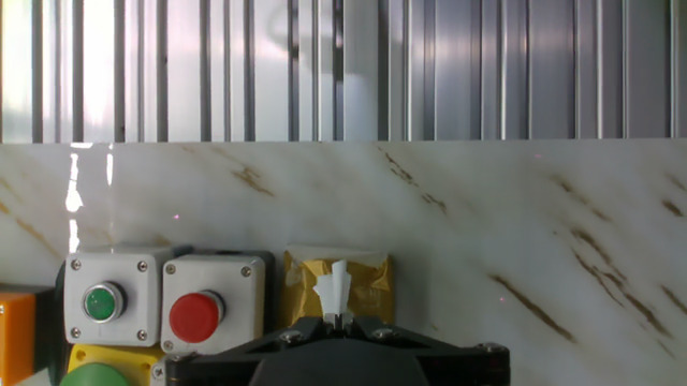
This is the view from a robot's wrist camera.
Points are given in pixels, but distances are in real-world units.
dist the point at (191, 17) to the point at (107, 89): 10.0 centimeters.
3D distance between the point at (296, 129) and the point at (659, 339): 35.3 centimeters.
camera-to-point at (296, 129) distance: 42.8 centimeters.
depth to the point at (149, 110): 43.7 centimeters.
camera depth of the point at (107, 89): 44.0 centimeters.
